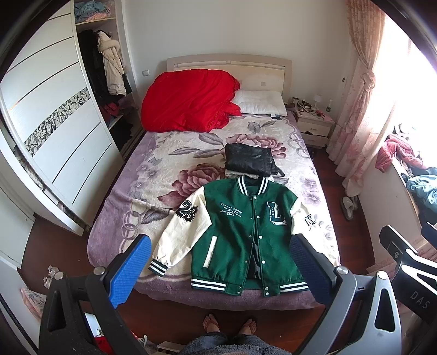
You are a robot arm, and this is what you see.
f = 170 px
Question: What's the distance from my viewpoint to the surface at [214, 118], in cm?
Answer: 136.8 cm

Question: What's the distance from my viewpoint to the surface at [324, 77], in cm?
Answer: 140.9 cm

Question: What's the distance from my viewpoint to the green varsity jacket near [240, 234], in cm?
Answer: 80.7 cm

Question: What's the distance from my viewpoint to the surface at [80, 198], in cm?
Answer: 116.0 cm

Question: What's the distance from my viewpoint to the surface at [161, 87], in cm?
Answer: 135.2 cm

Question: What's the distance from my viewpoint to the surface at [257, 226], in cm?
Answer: 83.3 cm

